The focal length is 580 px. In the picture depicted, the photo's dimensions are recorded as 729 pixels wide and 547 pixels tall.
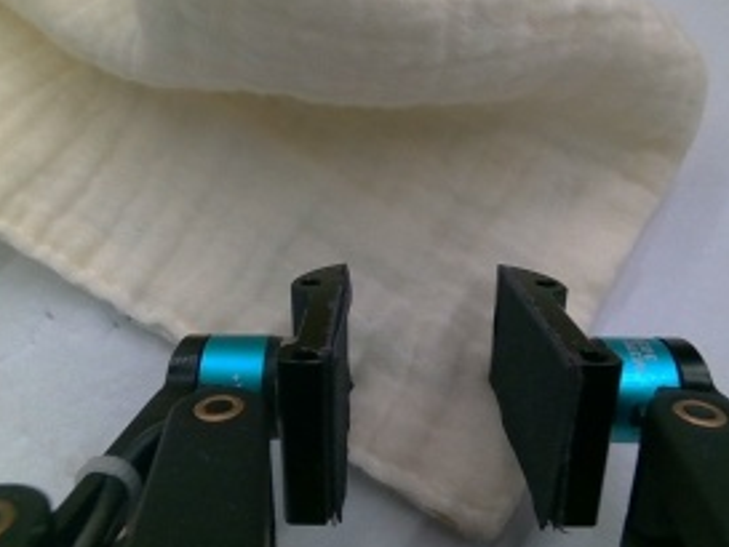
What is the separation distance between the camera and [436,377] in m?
0.112

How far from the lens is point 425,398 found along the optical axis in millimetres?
110

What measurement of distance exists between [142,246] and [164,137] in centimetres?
2.3

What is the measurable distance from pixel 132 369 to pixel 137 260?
22mm

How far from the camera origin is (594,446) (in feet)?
0.220

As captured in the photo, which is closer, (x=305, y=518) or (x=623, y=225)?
(x=305, y=518)

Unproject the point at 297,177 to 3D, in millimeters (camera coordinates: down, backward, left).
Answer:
(-19, -113, 13)

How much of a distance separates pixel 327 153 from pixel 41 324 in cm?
6.8

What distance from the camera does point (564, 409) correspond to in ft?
0.222

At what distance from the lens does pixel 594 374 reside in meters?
0.066

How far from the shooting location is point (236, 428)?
6.5 cm

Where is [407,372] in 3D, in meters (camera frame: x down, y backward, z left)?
(0.019, -0.112, -0.008)

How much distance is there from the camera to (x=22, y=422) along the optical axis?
109 mm

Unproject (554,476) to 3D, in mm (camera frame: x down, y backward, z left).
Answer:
(25, -70, -23)

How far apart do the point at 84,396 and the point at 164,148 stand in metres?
0.051

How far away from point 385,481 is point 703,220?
9.0cm

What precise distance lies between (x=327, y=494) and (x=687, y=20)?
156 mm

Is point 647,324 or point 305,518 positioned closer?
point 305,518

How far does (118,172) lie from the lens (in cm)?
11.4

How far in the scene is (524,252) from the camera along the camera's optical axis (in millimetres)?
104
